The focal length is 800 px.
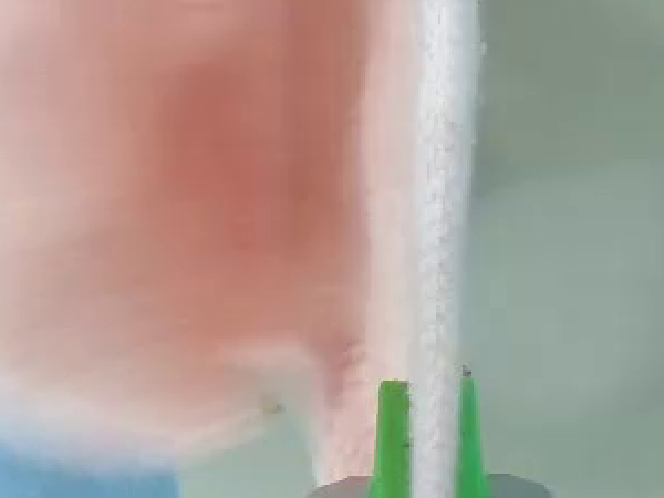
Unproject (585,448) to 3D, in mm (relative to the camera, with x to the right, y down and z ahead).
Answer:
(175, 142, 532)

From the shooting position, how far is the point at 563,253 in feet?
1.654

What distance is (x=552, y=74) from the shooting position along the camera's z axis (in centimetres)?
47.8

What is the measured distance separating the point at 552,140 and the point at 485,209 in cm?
6.3

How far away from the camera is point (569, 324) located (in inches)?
20.25

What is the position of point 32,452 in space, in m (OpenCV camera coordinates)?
(-0.849, 0.569, 2.108)

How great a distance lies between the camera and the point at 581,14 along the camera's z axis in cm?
46.1

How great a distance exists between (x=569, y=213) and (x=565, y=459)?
7.05 inches

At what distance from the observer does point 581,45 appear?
0.466 m

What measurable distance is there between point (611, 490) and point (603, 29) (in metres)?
0.320

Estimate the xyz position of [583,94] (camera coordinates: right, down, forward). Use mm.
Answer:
(154, -96, 474)

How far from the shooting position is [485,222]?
519mm

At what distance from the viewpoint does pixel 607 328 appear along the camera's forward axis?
1.658ft

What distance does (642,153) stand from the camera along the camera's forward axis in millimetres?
468

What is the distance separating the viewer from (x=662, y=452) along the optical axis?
0.510 meters
